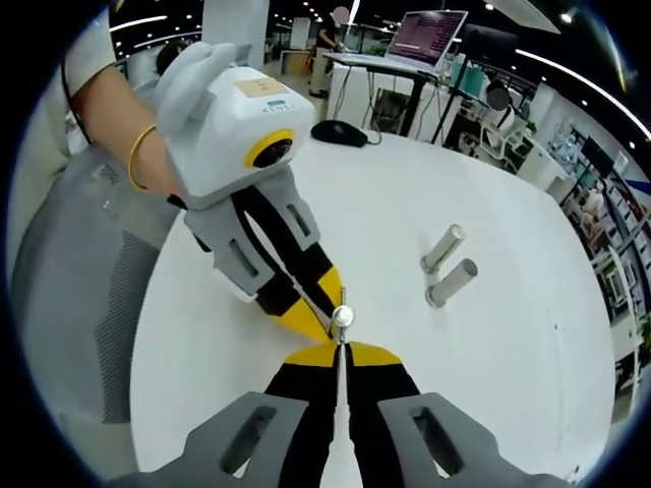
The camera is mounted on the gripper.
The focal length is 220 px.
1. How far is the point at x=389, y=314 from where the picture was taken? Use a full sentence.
The image puts the point at x=389, y=314 at a depth of 19.6 centimetres.
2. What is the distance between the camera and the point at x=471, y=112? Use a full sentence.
The range from the camera to the point at x=471, y=112 is 152.9 centimetres.
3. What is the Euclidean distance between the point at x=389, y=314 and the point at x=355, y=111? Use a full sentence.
The point at x=355, y=111 lies at a distance from the point at x=389, y=314 of about 201.0 centimetres.
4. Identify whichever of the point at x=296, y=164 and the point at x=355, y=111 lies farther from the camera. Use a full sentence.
Looking at the point at x=296, y=164 and the point at x=355, y=111, the one further back is the point at x=355, y=111.
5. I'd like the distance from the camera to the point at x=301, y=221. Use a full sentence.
The z-distance from the camera to the point at x=301, y=221 is 15.2 centimetres.
